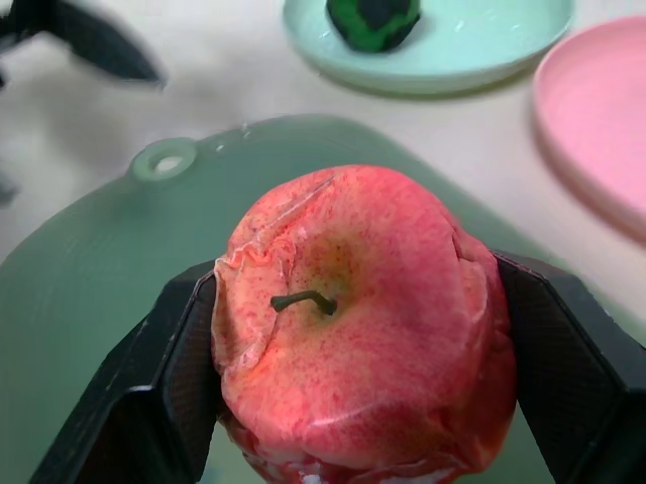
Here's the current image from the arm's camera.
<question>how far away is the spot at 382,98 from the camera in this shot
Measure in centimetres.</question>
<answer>The depth is 23.8 cm.</answer>
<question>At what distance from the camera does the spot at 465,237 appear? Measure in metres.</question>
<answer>I'd say 0.079 m.</answer>
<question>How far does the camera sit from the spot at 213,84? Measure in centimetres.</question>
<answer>About 26.4 cm from the camera.</answer>
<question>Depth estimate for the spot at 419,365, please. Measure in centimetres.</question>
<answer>Its depth is about 6.0 cm.</answer>
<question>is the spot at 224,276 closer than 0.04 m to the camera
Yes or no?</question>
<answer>No</answer>
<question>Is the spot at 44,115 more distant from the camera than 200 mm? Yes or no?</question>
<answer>Yes</answer>
